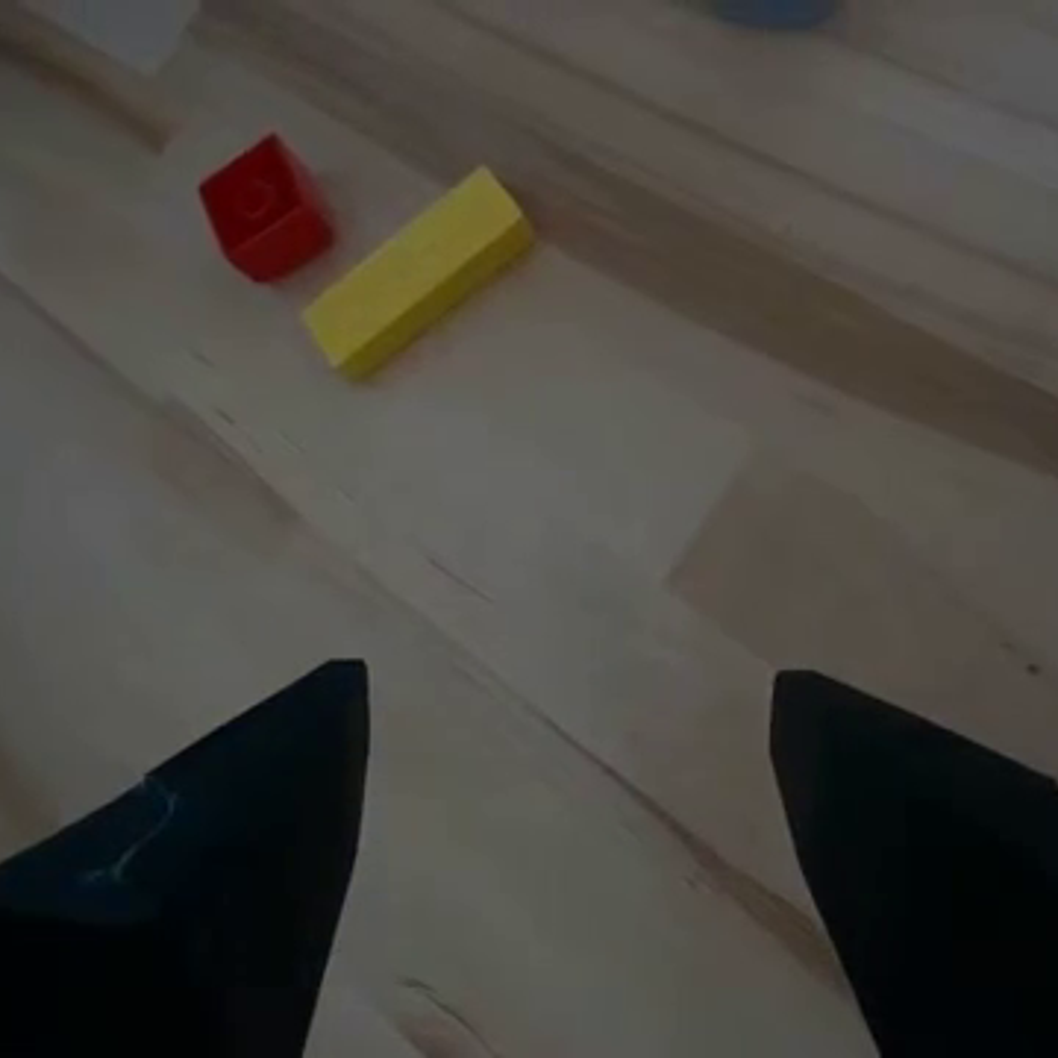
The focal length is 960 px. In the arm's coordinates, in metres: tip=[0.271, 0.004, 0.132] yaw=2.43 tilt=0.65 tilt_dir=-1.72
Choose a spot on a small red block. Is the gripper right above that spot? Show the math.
Small red block: at (263, 204)
Where the gripper would land: (755, 705)
Gap right in the picture ≈ -0.142 m
Gap up in the picture ≈ 0.157 m
Picture right, in the arm's axes = (cos(yaw), sin(yaw)) = (cos(2.43), sin(2.43)) = (-0.757, 0.653)
Picture up, in the arm's axes = (-sin(yaw), cos(yaw)) = (-0.653, -0.757)
Move = gap right × picture right + gap up × picture up = -0.142 × (-0.757, 0.653) + 0.157 × (-0.653, -0.757) = (0.005, -0.212) m
New position = tip + move = (0.271, 0.004) + (0.005, -0.212) = (0.276, -0.208) m
Distance to move = √(0.005² + (-0.212)²) = 0.212 m
Lined up (within 0.02 m)? 0.212 ≥ 0.02, so no
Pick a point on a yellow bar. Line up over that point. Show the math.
Yellow bar: at (465, 236)
Where the gripper would land: (755, 705)
Gap right in the picture ≈ -0.074 m
Gap up in the picture ≈ 0.135 m
Picture right, in the arm's axes = (cos(yaw), sin(yaw)) = (cos(2.43), sin(2.43)) = (-0.757, 0.653)
Picture up, in the arm's axes = (-sin(yaw), cos(yaw)) = (-0.653, -0.757)
Move = gap right × picture right + gap up × picture up = -0.074 × (-0.757, 0.653) + 0.135 × (-0.653, -0.757) = (-0.032, -0.151) m
New position = tip + move = (0.271, 0.004) + (-0.032, -0.151) = (0.239, -0.147) m
Distance to move = √((-0.032)² + (-0.151)²) = 0.154 m
Lined up to begin with (within 0.02 m)? 0.154 ≥ 0.02, so no
